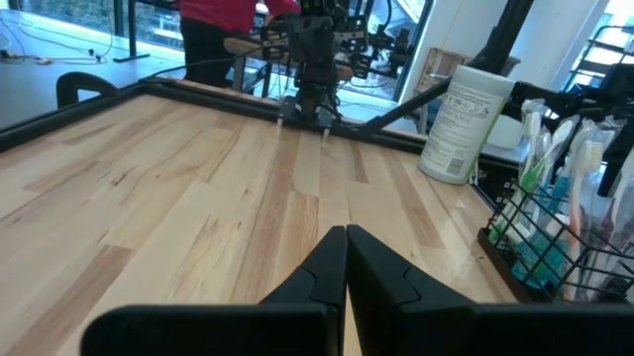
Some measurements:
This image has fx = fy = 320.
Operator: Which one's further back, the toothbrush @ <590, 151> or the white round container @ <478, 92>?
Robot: white round container
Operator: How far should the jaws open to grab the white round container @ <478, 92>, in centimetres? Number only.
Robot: 9.7
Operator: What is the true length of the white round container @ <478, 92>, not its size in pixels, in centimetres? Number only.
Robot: 21.2
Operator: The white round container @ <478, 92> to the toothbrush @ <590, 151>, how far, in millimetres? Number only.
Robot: 294
